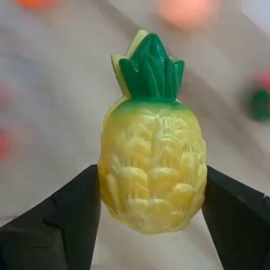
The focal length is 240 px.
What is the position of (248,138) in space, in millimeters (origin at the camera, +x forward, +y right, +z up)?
(247, 114, -3)

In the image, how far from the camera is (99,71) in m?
0.274

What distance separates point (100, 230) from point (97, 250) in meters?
0.025

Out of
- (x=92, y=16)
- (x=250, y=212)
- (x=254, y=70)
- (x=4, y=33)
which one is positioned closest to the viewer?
(x=250, y=212)

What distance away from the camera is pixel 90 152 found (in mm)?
280

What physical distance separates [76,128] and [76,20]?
0.123 meters

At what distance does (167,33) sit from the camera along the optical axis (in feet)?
0.844

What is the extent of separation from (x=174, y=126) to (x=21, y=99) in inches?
10.08

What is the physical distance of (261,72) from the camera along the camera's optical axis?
242mm

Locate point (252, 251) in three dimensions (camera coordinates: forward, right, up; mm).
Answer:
(68, 33, -33)

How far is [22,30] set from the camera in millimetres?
290

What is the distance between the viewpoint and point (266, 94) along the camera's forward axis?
216mm

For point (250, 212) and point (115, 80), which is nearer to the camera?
point (250, 212)

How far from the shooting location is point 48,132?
0.289m

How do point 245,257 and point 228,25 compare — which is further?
point 228,25

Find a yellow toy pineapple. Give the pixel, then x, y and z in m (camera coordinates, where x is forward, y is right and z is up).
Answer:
(151, 176), at (0.083, 0.006, -0.014)

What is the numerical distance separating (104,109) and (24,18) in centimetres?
14.9

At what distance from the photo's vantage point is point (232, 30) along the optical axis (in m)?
0.245
